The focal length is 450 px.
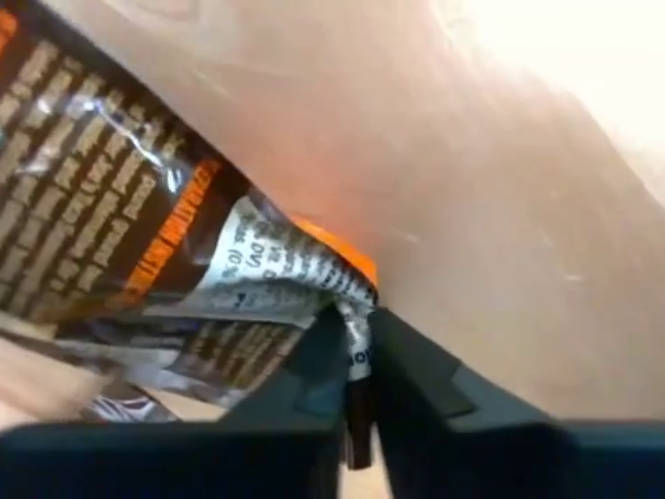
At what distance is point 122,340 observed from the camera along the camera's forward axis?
0.306 feet

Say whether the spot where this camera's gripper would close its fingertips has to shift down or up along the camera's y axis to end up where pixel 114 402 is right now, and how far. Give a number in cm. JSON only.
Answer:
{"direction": "down", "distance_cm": 2.5}

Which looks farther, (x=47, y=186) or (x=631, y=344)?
(x=631, y=344)

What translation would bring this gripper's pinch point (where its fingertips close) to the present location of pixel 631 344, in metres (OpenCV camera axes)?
(0.067, 0.005, 0.003)

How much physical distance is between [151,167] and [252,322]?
37mm

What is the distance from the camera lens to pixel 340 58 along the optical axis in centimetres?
8.2

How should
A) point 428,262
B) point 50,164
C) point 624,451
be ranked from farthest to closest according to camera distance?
point 428,262 → point 50,164 → point 624,451

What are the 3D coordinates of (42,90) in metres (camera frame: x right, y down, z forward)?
(-0.047, -0.026, 0.071)

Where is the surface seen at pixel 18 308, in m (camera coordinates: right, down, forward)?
(-0.060, 0.011, 0.083)

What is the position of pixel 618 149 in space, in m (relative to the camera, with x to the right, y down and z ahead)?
(0.057, -0.020, 0.090)

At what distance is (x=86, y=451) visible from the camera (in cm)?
3.3

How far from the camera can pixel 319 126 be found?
8.8cm

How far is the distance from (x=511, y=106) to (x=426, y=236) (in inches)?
1.21

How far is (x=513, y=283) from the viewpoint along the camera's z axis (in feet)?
0.34

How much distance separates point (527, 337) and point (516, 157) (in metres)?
0.05

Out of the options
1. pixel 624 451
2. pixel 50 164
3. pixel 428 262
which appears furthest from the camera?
pixel 428 262

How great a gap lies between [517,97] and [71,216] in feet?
0.28

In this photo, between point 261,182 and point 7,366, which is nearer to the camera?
point 261,182

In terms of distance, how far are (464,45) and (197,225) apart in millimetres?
58

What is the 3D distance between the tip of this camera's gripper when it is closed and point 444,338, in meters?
0.02

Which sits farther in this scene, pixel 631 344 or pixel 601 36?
pixel 631 344

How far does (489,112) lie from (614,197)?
0.110 ft

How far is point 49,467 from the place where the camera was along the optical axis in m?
0.03

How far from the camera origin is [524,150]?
3.56 inches

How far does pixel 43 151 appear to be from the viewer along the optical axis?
0.07m

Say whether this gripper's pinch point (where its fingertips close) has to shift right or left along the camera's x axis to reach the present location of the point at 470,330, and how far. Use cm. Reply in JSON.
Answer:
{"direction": "right", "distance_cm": 2.7}

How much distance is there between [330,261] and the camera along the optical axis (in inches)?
3.50
